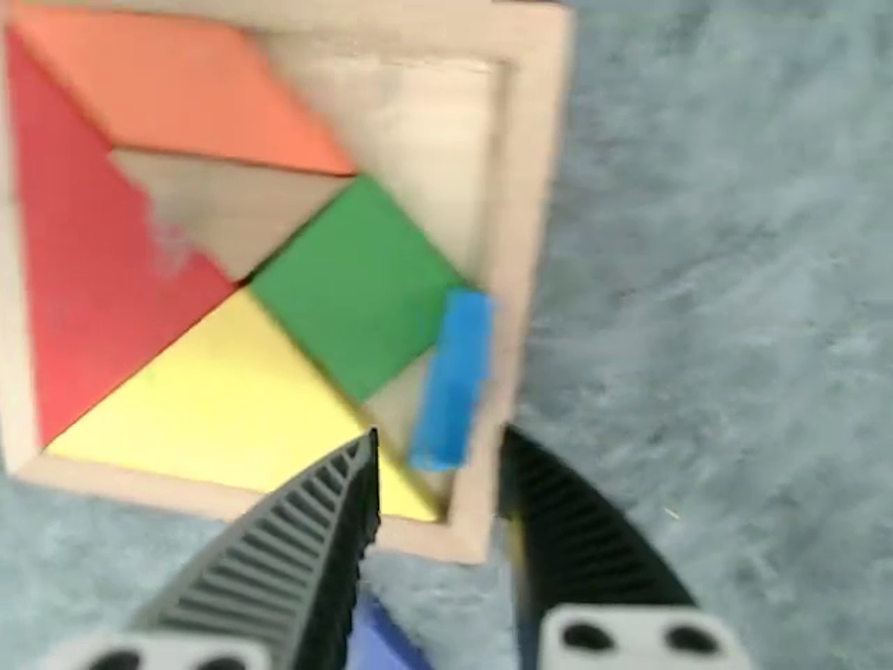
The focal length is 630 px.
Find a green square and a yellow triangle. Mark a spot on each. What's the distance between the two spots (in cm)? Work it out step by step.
Green square: pixel (355, 288), depth: about 13.8 cm
Yellow triangle: pixel (222, 404), depth: about 15.2 cm
Offset across the image: about 4.3 cm
Depth offset = 15.2 - 13.8 = 1.4 cm
Distance = sqrt(offset across the image^2 + depth offset^2) = sqrt(4.3^2 + 1.4^2) = 4.5 cm
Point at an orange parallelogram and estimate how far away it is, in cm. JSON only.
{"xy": [168, 84], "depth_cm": 12.7}
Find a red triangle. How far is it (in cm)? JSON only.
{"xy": [77, 265], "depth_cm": 14.6}
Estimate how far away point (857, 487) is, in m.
0.140
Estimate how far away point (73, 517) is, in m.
0.188
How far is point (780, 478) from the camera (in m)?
0.143
